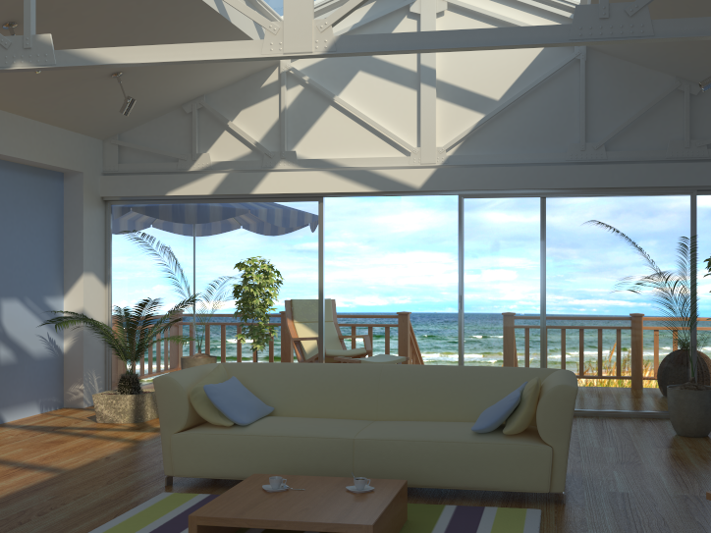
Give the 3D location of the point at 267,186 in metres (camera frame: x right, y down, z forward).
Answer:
(-0.81, -0.75, 8.18)

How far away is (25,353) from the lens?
7.73m

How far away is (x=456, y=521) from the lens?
4.26 meters

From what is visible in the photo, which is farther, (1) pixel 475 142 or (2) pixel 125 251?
(2) pixel 125 251

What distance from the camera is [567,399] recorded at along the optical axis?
458cm

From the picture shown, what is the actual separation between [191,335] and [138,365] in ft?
2.03

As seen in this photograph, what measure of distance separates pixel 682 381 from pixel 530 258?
65.9 inches

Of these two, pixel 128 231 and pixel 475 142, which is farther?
pixel 128 231

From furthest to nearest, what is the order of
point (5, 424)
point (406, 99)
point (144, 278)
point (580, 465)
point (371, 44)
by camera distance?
point (144, 278)
point (406, 99)
point (5, 424)
point (580, 465)
point (371, 44)

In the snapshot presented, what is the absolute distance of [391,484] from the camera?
4.21 metres

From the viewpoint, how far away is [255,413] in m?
5.21

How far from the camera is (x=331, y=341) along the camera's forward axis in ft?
31.8

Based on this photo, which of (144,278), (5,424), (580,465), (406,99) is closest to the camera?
(580,465)

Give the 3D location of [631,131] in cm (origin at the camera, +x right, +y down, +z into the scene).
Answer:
(242, -119, 751)

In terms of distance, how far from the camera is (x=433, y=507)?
4516 mm

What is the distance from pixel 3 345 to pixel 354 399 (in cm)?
354

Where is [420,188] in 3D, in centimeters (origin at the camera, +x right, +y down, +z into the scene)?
(59, -70, 784)

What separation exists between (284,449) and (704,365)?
4222 mm

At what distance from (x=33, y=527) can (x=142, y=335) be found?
321 centimetres

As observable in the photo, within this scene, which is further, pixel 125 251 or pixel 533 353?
pixel 125 251

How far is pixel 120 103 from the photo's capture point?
7862 mm

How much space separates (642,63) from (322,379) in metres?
4.08

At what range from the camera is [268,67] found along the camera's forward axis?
828cm
